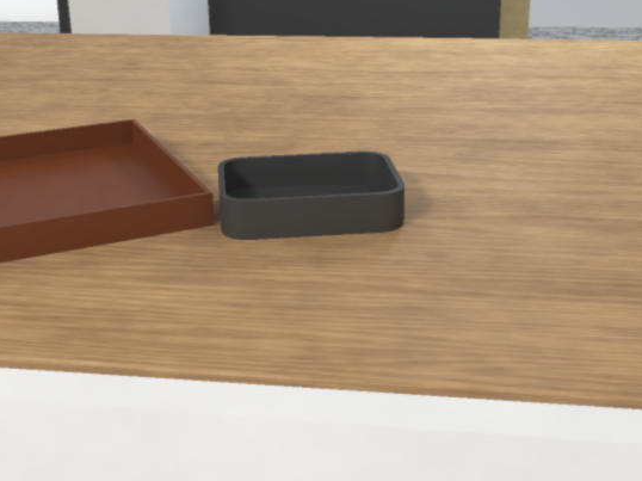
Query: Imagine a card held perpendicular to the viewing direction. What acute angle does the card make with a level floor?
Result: approximately 67 degrees
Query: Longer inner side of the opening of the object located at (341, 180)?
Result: approximately 14.3cm
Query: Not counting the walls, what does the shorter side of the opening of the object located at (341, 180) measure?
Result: approximately 10.6cm
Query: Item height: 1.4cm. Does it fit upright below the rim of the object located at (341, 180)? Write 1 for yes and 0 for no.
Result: 1
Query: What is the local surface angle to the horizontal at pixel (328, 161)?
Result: approximately 90 degrees
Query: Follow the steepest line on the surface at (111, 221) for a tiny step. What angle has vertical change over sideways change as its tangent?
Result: approximately 90 degrees
